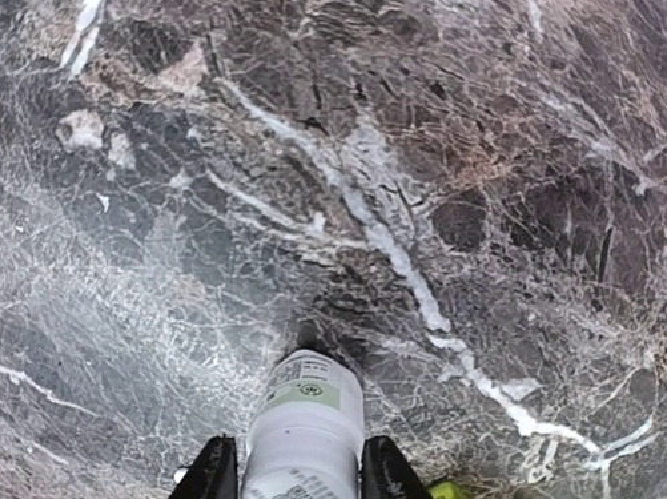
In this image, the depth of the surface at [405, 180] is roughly 11.9 cm.
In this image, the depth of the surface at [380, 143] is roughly 11.6 cm.
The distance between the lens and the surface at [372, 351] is 13.2 cm.
